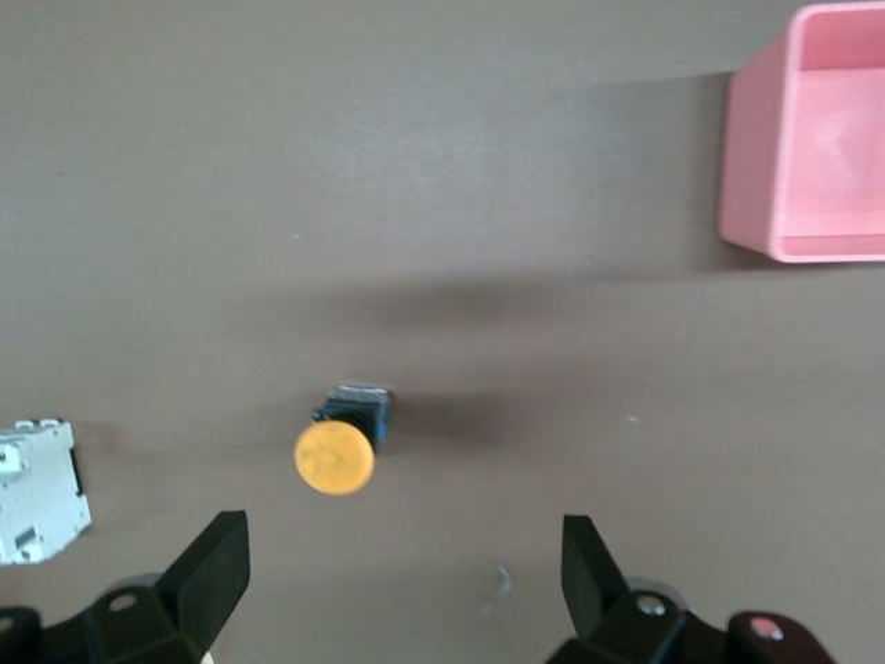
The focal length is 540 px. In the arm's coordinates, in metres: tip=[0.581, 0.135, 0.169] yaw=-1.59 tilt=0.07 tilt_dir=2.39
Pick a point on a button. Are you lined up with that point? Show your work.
Button: at (338, 453)
Going straight down, the gripper lands at: (438, 382)
Gap right in the picture ≈ -0.047 m
Gap up in the picture ≈ -0.016 m
Picture right, in the arm's axes = (cos(yaw), sin(yaw)) = (cos(-1.59), sin(-1.59)) = (-0.019, -1.000)
Picture up, in the arm's axes = (-sin(yaw), cos(yaw)) = (1.000, -0.019)
Move = gap right × picture right + gap up × picture up = -0.047 × (-0.019, -1.000) + (-0.016) × (1.000, -0.019) = (-0.015, 0.047) m
Goal = tip + move = (0.581, 0.135) + (-0.015, 0.047) = (0.566, 0.182) m
Distance to move = √((-0.015)² + 0.047²) = 0.049 m
Lined up (within 0.02 m)? 0.049 ≥ 0.02, so no
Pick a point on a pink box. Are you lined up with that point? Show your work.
Pink box: at (752, 168)
Going straight down, the gripper lands at: (438, 382)
Gap right in the picture ≈ 0.165 m
Gap up in the picture ≈ 0.123 m
Picture right, in the arm's axes = (cos(yaw), sin(yaw)) = (cos(-1.59), sin(-1.59)) = (-0.019, -1.000)
Picture up, in the arm's axes = (-sin(yaw), cos(yaw)) = (1.000, -0.019)
Move = gap right × picture right + gap up × picture up = 0.165 × (-0.019, -1.000) + 0.123 × (1.000, -0.019) = (0.120, -0.167) m
Goal = tip + move = (0.581, 0.135) + (0.120, -0.167) = (0.701, -0.032) m
Distance to move = √(0.120² + (-0.167)²) = 0.206 m
Lined up (within 0.02 m)? 0.206 ≥ 0.02, so no
